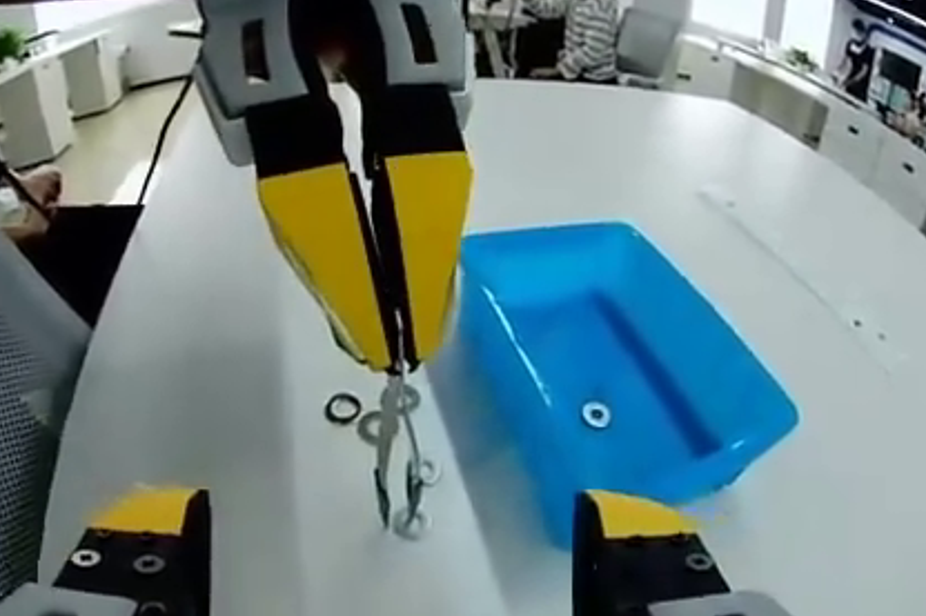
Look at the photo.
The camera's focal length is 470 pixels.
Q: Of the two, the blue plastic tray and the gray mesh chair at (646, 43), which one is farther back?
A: gray mesh chair
